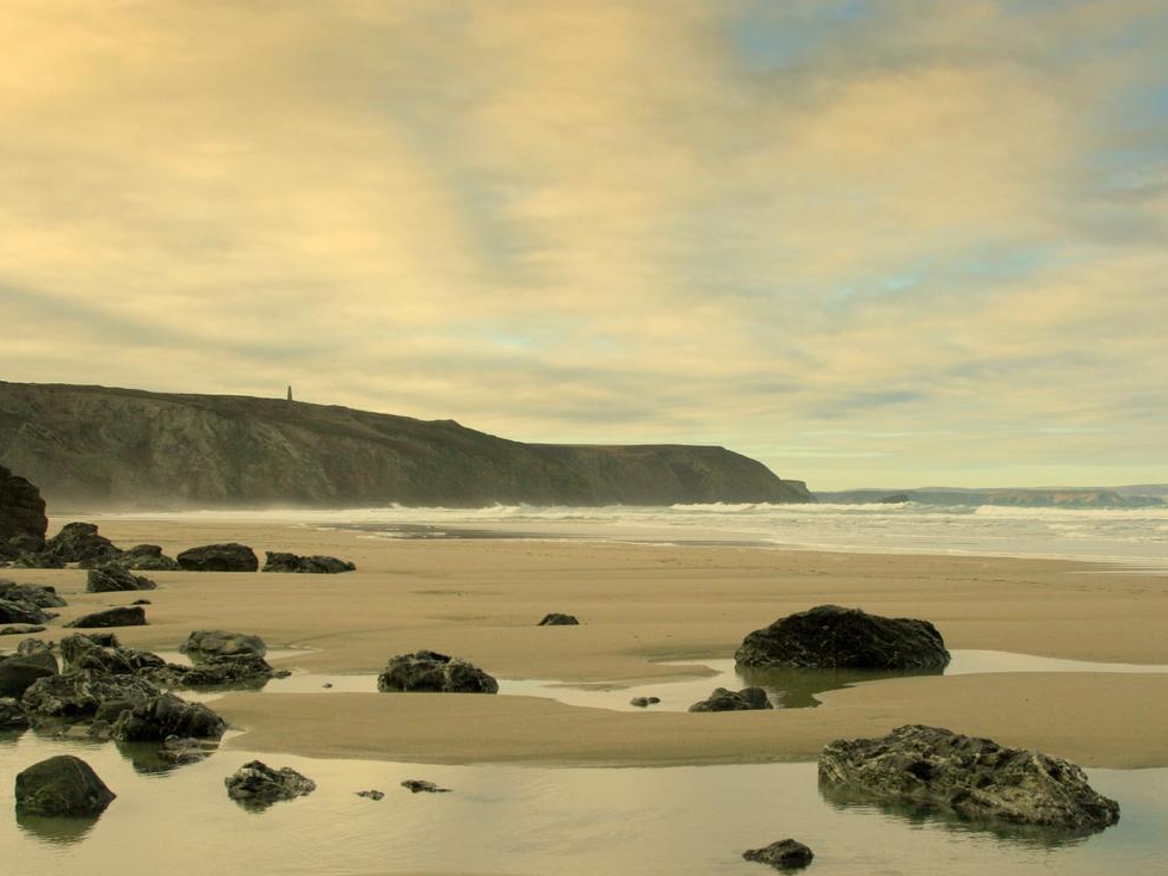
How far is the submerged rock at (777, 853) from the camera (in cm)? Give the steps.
Edges: (747, 849), (807, 867)
Actual size ≈ 25.4 cm
Apparent size = √((807 − 747)² + (867 − 849)²) = 63 px
Focal length ≈ 1170 px
Distance = focal length × actual size ÷ apparent size = 1170 × 25.4 ÷ 63 = 471.7 cm
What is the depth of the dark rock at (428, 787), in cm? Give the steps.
Edges: (402, 787), (446, 787)
Actual size ≈ 22.8 cm
Apparent size = 446 − 402 = 44 px
Distance = focal length × actual size ÷ apparent size = 1170 × 22.8 ÷ 44 = 606.3 cm
